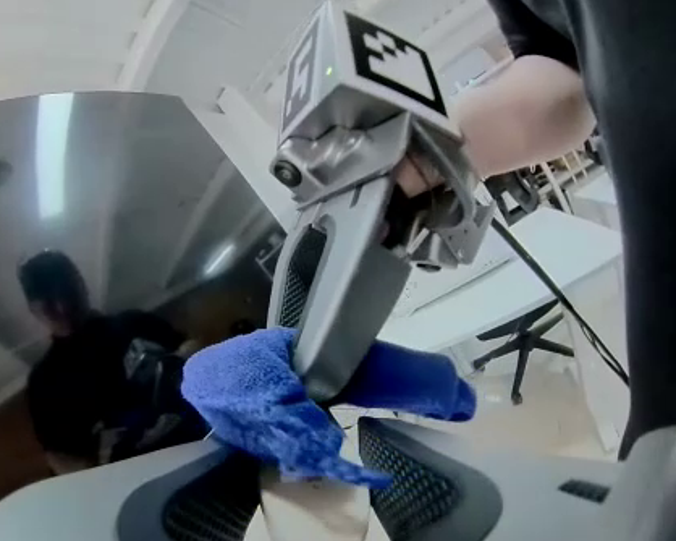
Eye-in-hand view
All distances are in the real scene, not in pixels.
Query: How far is the spot at (283, 389) to the spot at (388, 391)?
Result: The spot at (388, 391) lies at a distance from the spot at (283, 389) of about 5.4 cm.
Query: Quick one: the spot at (191, 167) or the spot at (283, 389), which is farther out from the camera?
Result: Of the spot at (283, 389) and the spot at (191, 167), the one sitting further away is the spot at (191, 167).
Query: Estimate depth: the spot at (376, 89).
Result: The distance between the camera and the spot at (376, 89) comes out to 10.3 cm.
Query: What's the z-distance of the spot at (388, 391) from the camera?
Result: The spot at (388, 391) has a depth from the camera of 11.0 cm.
Query: Is the spot at (267, 438) further back in the scene than the spot at (395, 256)?
Result: no
